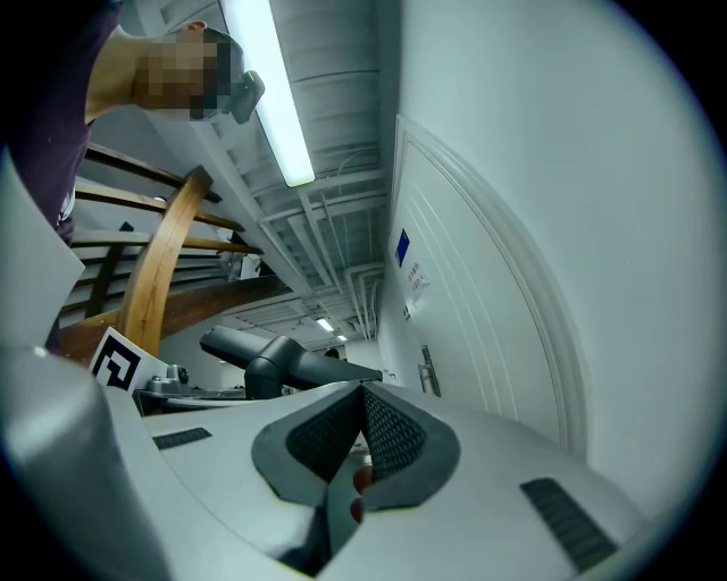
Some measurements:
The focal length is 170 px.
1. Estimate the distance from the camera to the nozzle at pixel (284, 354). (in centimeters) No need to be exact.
Approx. 19 centimeters
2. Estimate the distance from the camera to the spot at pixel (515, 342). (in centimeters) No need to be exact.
Approx. 38 centimeters
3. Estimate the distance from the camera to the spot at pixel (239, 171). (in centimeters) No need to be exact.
Approx. 103 centimeters
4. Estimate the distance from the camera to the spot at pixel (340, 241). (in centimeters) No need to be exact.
Approx. 190 centimeters
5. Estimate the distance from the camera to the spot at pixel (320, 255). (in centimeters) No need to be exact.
Approx. 195 centimeters
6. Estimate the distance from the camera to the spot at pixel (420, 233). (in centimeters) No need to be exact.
Approx. 84 centimeters
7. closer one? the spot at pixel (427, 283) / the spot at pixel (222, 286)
The spot at pixel (427, 283)
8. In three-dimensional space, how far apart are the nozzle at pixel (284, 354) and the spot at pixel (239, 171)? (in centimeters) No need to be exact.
Approx. 164 centimeters
